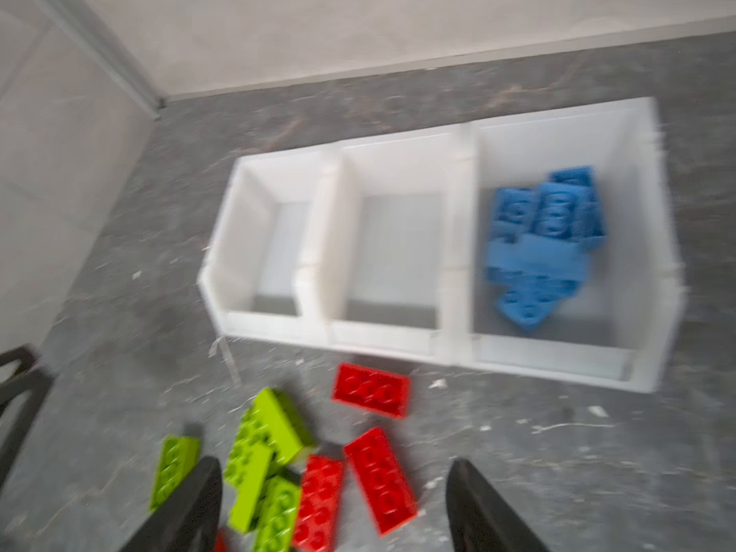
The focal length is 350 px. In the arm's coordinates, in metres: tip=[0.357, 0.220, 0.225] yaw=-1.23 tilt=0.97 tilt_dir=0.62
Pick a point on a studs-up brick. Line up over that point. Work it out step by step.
Studs-up brick: at (372, 460)
Where the gripper would land: (435, 459)
Offset right in the image ≈ -0.047 m
Offset up in the image ≈ 0.000 m
Image right, in the arm's axes = (cos(yaw), sin(yaw)) = (cos(-1.23), sin(-1.23)) = (0.334, -0.942)
Image up, in the arm's axes = (-sin(yaw), cos(yaw)) = (0.942, 0.334)
Move = offset right · image right + offset up · image up = -0.047 · (0.334, -0.942) + 0.000 · (0.942, 0.334) = (-0.016, 0.044) m
New position = tip + move = (0.357, 0.220) + (-0.016, 0.044) = (0.341, 0.264) m
Length of the move = √((-0.016)² + 0.044²) = 0.047 m
Lined up already (within 0.02 m)? 0.047 ≥ 0.02, so no
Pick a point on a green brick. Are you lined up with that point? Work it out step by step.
Green brick: at (279, 510)
Where the gripper would land: (435, 459)
Offset right in the image ≈ -0.137 m
Offset up in the image ≈ -0.035 m
Image right, in the arm's axes = (cos(yaw), sin(yaw)) = (cos(-1.23), sin(-1.23)) = (0.334, -0.942)
Image up, in the arm's axes = (-sin(yaw), cos(yaw)) = (0.942, 0.334)
Move = offset right · image right + offset up · image up = -0.137 · (0.334, -0.942) + (-0.035) · (0.942, 0.334) = (-0.079, 0.117) m
New position = tip + move = (0.357, 0.220) + (-0.079, 0.117) = (0.278, 0.337) m
Length of the move = √((-0.079)² + 0.117²) = 0.141 m
Lined up (within 0.02 m)? 0.141 ≥ 0.02, so no
